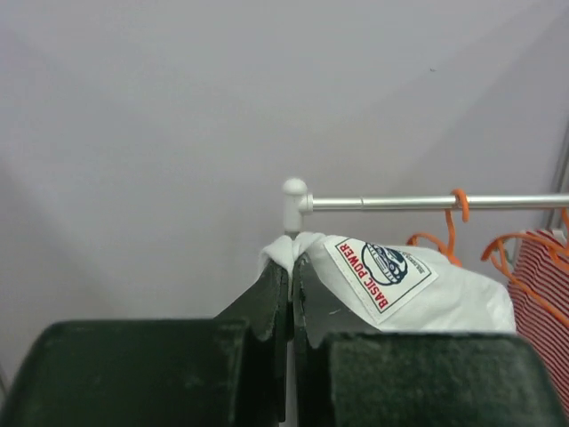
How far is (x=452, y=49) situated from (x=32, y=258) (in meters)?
0.79

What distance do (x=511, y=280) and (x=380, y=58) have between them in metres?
0.45

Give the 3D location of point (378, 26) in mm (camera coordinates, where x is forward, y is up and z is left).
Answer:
(562, 306, -146)

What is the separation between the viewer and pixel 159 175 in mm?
565

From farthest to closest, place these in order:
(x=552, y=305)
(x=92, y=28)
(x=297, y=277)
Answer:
(x=552, y=305)
(x=92, y=28)
(x=297, y=277)

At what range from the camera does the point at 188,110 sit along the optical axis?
54.2 cm

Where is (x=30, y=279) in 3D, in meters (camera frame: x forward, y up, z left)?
(0.566, -0.108, 0.426)

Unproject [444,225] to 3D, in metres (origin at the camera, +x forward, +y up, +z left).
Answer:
(0.764, -0.025, -0.342)

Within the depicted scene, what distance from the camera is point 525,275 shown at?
578 mm

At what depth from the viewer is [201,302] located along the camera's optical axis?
669mm

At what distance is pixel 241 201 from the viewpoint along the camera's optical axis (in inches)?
24.33

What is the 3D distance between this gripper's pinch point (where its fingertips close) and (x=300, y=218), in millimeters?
282

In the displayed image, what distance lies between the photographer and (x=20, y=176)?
512 mm

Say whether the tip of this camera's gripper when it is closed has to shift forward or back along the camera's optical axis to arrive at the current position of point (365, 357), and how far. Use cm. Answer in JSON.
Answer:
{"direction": "back", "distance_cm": 11.7}

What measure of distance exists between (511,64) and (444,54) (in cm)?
15.0

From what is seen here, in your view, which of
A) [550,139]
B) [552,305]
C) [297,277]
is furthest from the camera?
[550,139]

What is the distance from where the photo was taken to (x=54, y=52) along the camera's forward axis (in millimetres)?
472

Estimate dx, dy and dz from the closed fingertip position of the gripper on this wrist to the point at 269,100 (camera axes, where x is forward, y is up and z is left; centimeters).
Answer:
(41.8, 20.4, 3.2)

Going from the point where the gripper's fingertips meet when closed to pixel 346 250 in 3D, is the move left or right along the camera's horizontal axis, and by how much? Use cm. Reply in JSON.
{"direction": "right", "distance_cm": 2.3}

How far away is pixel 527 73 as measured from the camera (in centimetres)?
66.2

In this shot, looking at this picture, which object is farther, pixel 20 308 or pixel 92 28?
pixel 20 308

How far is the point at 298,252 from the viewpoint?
5.39 inches

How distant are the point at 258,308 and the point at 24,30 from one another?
0.57 metres

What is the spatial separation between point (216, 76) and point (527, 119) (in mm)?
626

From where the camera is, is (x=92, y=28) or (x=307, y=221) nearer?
(x=92, y=28)

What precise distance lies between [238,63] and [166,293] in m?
0.42

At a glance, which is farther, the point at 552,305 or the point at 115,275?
the point at 115,275
